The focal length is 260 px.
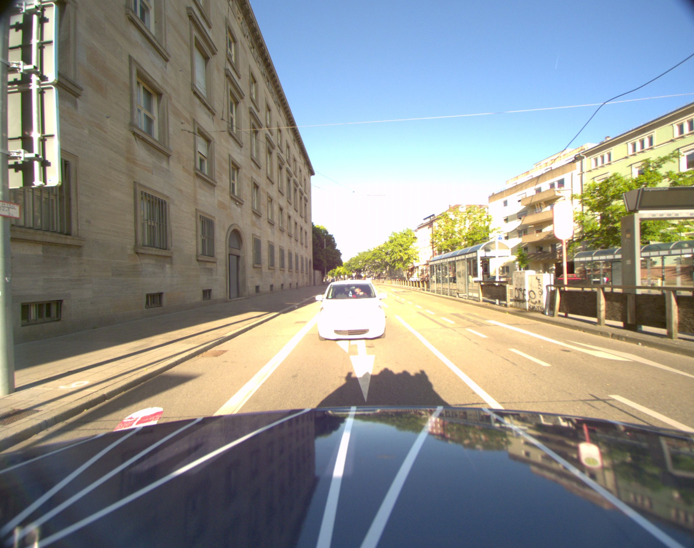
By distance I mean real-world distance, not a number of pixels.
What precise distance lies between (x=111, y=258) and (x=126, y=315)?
1865mm

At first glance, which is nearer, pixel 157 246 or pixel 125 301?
pixel 125 301

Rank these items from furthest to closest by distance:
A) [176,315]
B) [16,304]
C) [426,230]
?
1. [426,230]
2. [176,315]
3. [16,304]

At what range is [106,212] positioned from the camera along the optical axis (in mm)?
7964

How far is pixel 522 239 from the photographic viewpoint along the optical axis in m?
39.1

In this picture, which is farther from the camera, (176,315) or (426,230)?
(426,230)

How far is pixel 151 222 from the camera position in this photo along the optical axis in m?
10.1

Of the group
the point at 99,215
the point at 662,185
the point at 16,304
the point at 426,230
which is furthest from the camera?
the point at 426,230

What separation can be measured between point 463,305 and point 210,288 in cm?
1304

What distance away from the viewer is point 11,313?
5.76 metres

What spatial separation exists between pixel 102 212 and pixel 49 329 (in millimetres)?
3510

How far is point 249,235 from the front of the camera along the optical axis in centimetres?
1832

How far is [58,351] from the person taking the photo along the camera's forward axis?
583cm

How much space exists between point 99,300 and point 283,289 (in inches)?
741

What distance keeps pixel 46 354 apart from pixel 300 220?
101 feet

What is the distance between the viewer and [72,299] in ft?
22.9

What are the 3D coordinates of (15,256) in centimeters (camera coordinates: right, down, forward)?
(-729, -38, 587)

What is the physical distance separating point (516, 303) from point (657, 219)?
4710mm

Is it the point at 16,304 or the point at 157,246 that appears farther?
the point at 157,246

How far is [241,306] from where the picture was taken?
46.3ft

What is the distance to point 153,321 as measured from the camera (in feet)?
30.9

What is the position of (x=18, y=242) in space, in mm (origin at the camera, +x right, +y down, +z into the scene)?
(-7166, -688, 5828)

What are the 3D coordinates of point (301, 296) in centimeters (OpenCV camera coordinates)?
(-378, 192, 2160)
